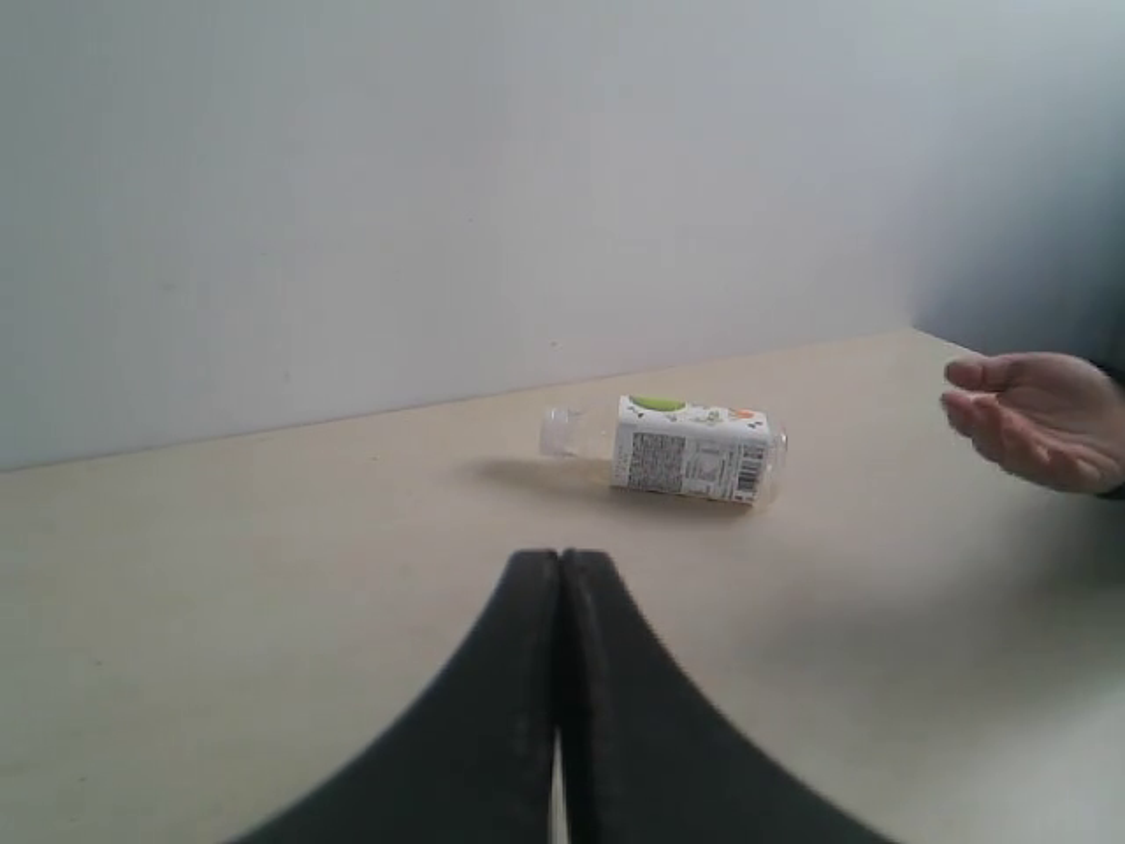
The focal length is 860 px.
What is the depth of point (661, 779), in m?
0.066
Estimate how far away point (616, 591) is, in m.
0.101
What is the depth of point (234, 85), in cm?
58.2
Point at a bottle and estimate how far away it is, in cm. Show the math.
Position in the image: (661, 447)
Opposite edges: (542, 429), (782, 462)
Span in the image = sqrt((782 - 542)^2 + (462 - 429)^2) = 242 px
Actual span: about 18.0 cm
Distance = focal length * actual span / span in the image = 860 * 18.0 / 242 = 64.0 cm
